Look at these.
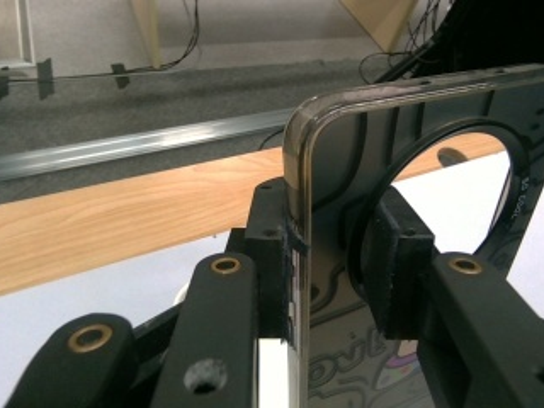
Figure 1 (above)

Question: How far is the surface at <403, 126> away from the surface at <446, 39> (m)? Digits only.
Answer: 1.63

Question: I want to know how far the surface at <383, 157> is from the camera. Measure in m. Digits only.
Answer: 0.08

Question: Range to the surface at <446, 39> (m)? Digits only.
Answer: 1.43

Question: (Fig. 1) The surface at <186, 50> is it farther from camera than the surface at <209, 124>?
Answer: Yep

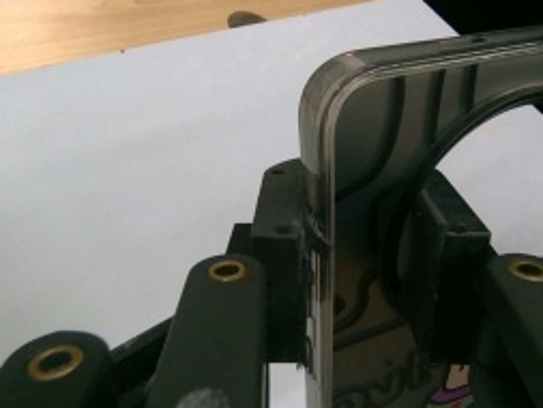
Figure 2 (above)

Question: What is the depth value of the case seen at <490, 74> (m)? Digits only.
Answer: 0.08

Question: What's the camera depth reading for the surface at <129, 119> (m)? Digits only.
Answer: 0.34

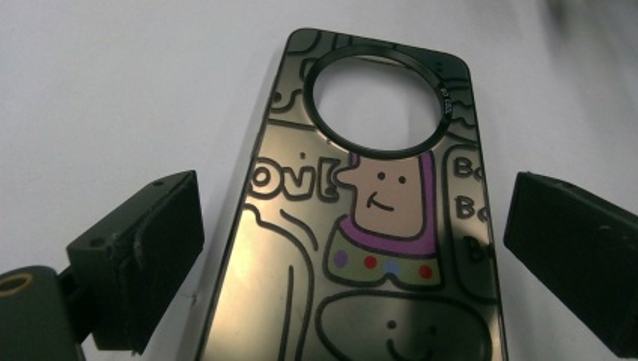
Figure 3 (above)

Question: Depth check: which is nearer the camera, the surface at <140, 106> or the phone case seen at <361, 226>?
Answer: phone case seen at <361, 226>

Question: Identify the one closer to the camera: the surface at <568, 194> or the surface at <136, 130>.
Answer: surface at <568, 194>

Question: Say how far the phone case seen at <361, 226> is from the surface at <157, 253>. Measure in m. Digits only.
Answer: 0.06

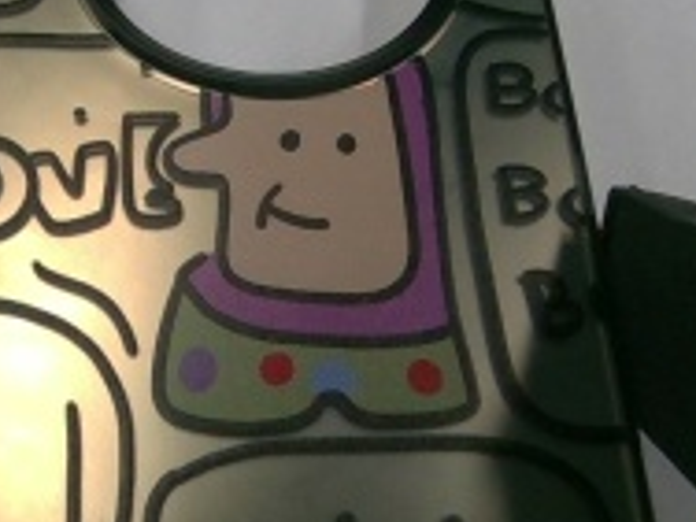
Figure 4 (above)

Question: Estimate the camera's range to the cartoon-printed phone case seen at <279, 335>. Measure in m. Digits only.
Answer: 0.08

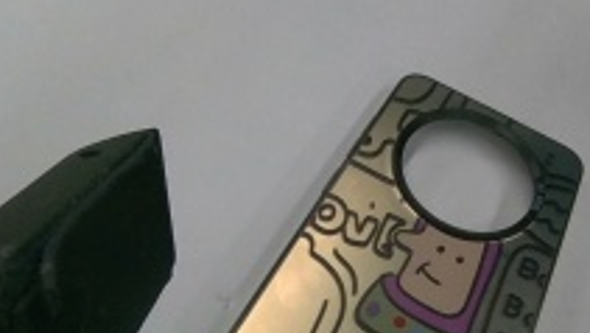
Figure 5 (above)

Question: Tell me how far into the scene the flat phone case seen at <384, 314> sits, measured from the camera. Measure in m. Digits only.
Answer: 0.18

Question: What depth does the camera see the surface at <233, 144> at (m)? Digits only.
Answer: 0.22

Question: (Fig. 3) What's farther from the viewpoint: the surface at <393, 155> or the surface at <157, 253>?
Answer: surface at <393, 155>

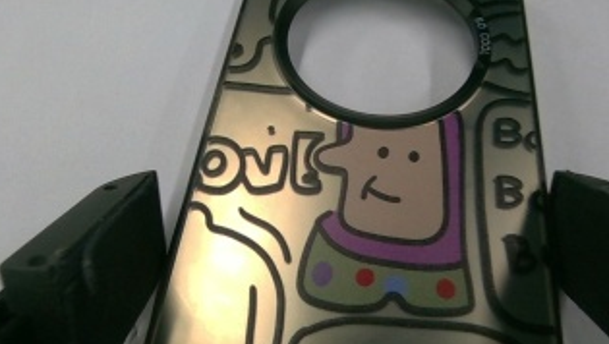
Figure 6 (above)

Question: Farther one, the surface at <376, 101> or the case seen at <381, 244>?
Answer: surface at <376, 101>

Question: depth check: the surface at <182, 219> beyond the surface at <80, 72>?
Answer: Nope

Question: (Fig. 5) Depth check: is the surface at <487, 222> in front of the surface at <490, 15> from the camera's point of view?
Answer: Yep

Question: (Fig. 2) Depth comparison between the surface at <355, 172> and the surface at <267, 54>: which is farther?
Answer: surface at <267, 54>

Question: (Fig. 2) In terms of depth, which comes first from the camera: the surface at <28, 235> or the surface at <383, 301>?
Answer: surface at <383, 301>

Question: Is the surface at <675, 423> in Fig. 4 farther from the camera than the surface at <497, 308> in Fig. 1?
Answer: Yep

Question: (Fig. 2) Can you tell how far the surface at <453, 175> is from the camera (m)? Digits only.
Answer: 0.41

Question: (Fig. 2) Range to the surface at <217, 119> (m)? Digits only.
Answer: 0.37

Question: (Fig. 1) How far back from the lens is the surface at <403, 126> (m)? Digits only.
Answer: 0.08

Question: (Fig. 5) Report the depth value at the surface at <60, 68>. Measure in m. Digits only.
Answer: 0.24

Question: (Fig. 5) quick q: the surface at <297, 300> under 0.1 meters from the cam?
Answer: Nope

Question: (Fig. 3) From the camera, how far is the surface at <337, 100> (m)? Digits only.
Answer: 0.14

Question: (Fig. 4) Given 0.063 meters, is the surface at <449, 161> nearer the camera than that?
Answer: Nope

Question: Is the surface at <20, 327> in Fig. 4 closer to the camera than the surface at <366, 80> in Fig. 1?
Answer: Yep

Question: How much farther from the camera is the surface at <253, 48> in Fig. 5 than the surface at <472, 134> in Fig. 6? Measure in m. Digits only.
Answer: 0.15

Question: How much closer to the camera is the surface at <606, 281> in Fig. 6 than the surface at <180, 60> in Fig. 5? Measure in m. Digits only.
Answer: 0.17

